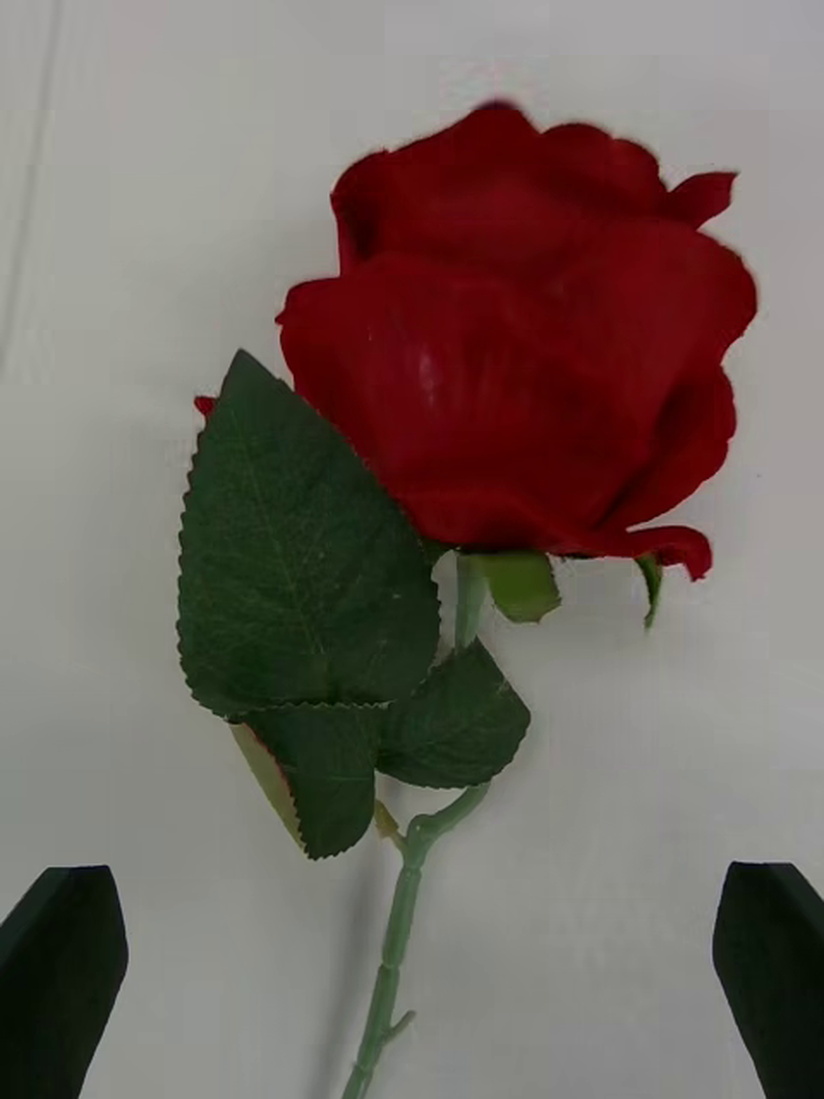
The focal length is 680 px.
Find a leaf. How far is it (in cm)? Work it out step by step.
Location: (287, 558)
Opposite edges: (286, 386), (316, 699)
Size in the image = √((316 − 286)² + (699 − 386)²) = 314 px
Real size ≈ 5.1 cm
Depth = focal length × real size ÷ size in the image = 680 × 5.1 ÷ 314 = 11.0 cm
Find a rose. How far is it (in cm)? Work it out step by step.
Location: (498, 330)
Opposite edges: (475, 546), (550, 128)
Size in the image = √((550 − 475)² + (546 − 128)²) = 425 px
Real size ≈ 5.8 cm
Depth = focal length × real size ÷ size in the image = 680 × 5.8 ÷ 425 = 9.3 cm
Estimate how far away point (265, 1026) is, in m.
0.191
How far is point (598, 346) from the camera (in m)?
0.088
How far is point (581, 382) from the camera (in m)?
0.089
